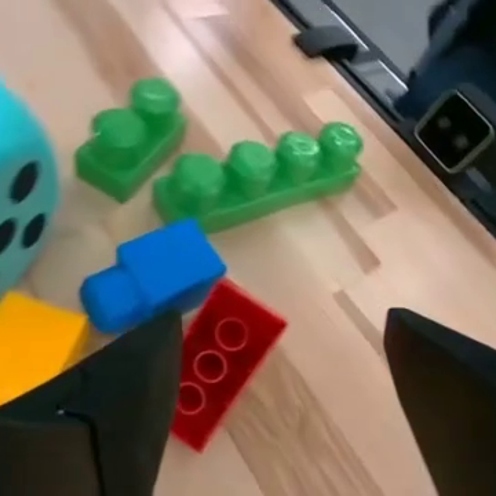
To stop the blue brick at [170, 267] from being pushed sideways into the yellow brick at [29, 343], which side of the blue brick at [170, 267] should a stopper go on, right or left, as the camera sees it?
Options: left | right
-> left
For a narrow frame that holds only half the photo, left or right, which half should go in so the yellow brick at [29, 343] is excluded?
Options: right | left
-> right
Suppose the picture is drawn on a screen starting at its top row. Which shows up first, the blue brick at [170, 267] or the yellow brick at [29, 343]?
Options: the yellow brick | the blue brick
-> the blue brick
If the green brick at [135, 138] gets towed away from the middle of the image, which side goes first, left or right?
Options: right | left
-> left
